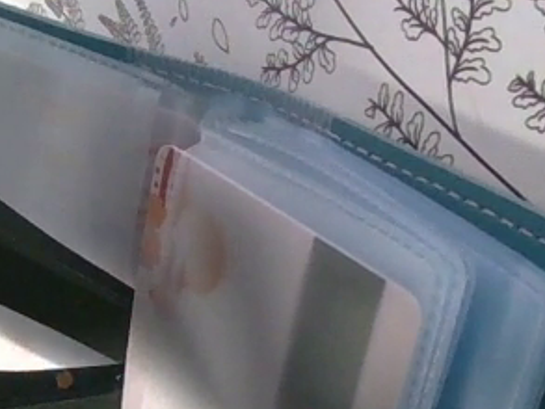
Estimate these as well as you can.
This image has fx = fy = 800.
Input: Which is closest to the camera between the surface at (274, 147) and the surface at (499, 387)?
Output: the surface at (499, 387)
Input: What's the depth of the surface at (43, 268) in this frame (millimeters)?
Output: about 129 millimeters
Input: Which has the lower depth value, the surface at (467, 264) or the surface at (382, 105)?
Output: the surface at (467, 264)
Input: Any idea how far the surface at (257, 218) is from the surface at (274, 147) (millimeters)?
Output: about 13 millimeters
